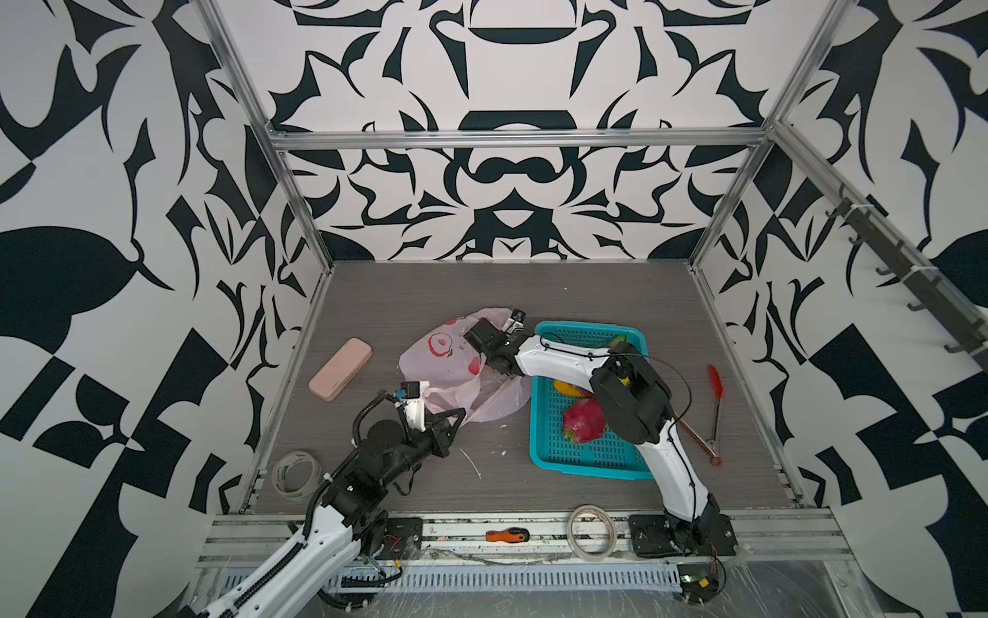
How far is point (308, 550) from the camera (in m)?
0.535
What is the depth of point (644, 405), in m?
0.574
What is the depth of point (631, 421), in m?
0.553
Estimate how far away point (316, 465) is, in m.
0.810
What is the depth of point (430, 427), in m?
0.698
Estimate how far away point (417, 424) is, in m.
0.719
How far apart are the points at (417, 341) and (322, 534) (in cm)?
45.3
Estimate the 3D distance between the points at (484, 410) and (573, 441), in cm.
20.0
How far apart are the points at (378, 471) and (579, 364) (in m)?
0.362
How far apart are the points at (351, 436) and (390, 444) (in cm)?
5.9
